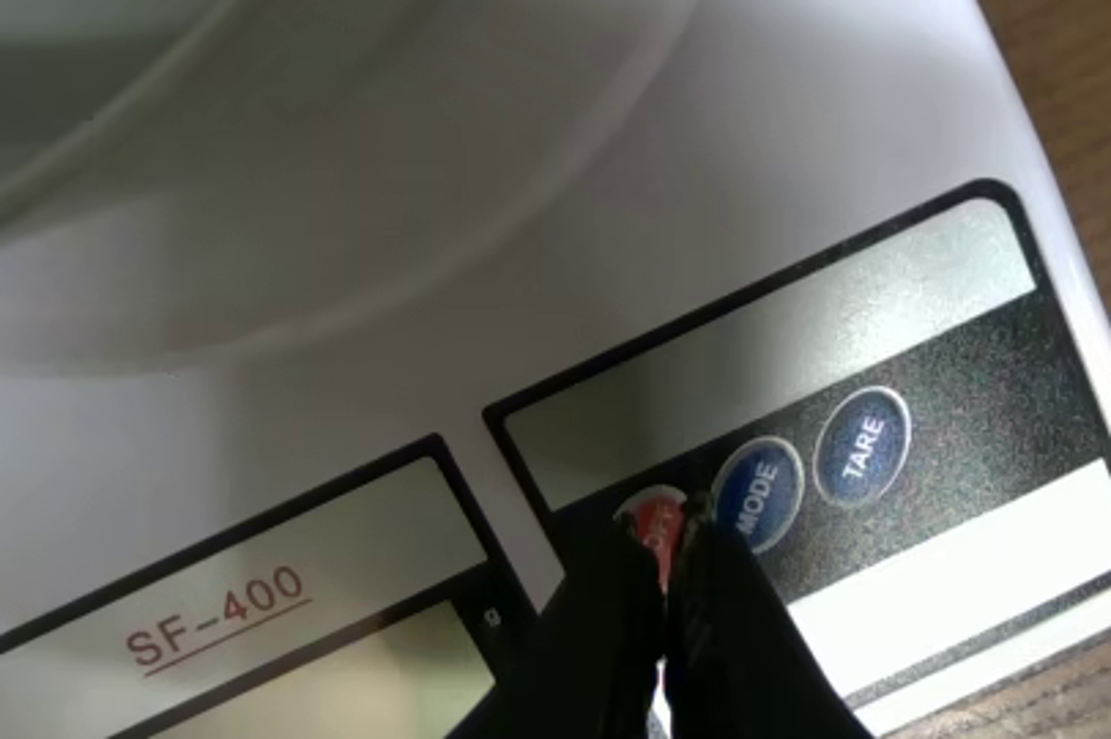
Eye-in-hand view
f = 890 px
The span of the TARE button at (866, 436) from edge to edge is 0.011 m.
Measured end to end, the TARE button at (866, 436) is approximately 0.016 m.
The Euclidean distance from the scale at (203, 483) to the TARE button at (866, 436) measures 0.079 m.
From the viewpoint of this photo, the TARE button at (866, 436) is 0.108 m away.
